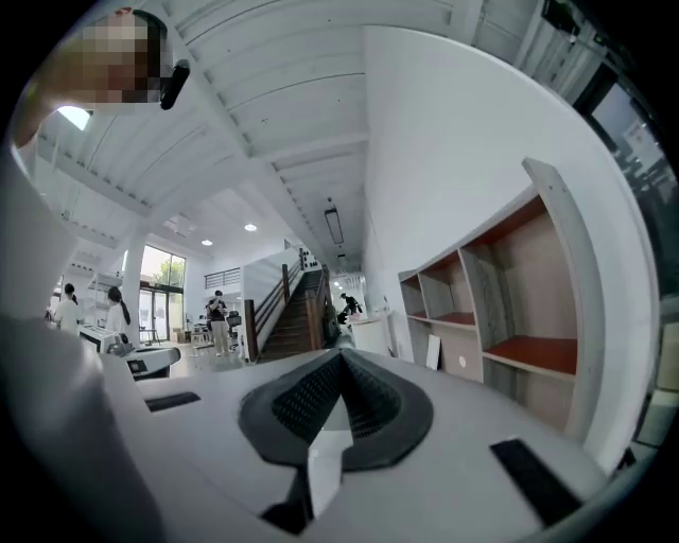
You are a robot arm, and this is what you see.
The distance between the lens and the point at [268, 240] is 742 cm.
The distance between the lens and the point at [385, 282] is 203 cm.
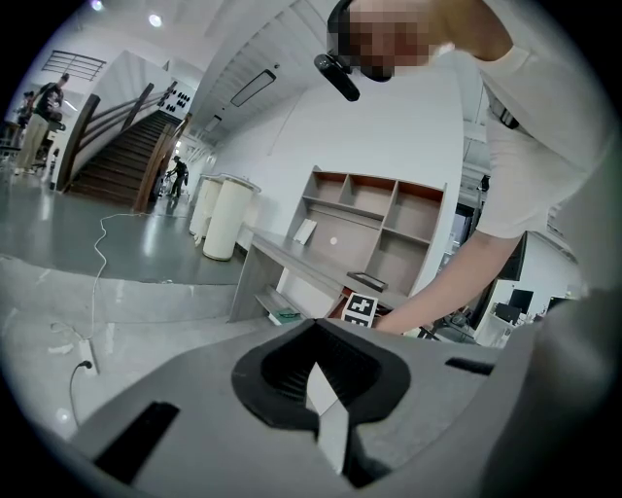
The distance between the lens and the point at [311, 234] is 112 cm.
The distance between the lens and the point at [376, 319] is 30 cm.
